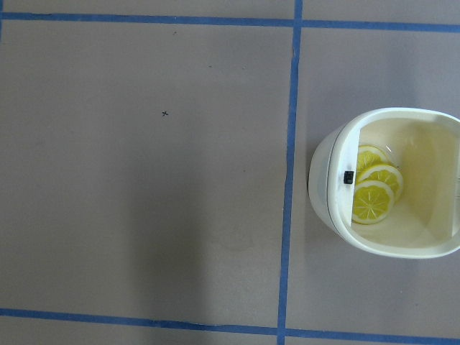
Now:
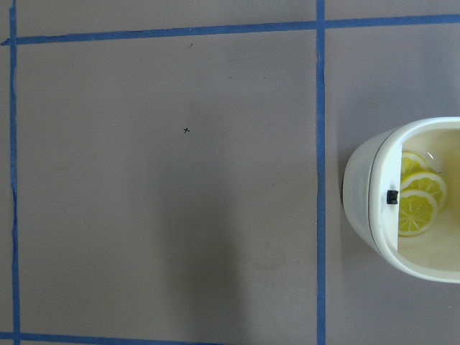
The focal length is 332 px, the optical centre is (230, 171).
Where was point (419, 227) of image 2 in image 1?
[376, 216]
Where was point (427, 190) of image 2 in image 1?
[385, 181]
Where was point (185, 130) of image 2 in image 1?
[164, 113]
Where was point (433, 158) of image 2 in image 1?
[391, 152]
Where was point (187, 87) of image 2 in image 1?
[168, 72]
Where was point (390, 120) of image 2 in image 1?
[356, 116]
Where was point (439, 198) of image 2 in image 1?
[396, 189]
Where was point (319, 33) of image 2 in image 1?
[296, 31]
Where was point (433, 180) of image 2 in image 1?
[391, 173]
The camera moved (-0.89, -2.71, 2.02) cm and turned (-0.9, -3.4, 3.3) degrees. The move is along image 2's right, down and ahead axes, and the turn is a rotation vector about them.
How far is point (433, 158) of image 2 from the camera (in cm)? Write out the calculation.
Match in image 1: (391, 152)
Lens distortion: small
With the camera's turn undone = (391, 152) rotated by (0.9, 3.4, -3.3) degrees = (415, 136)
Shift in y = 136 - 158 = -22 px
Pixels from centre = 136 - 171 = -35 px
Depth = (focal length * move down - pixels from centre * move ahead) / shift = (332 * (-2.71) - (-35) * 2.02) / (-22) = (-899.72 - (-70.7)) / (-22) = -829.02 / (-22) = 37.7 cm
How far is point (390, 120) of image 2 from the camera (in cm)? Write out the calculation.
Match in image 1: (356, 116)
Lens distortion: small
With the camera's turn undone = (356, 116) rotated by (0.9, 3.4, -3.3) degrees = (376, 101)
Shift in y = 101 - 120 = -19 px
Pixels from centre = 101 - 171 = -70 px
Depth = (focal length * move down - pixels from centre * move ahead) / shift = (332 * (-2.71) - (-70) * 2.02) / (-19) = (-899.72 - (-141.4)) / (-19) = -758.32 / (-19) = 39.9 cm
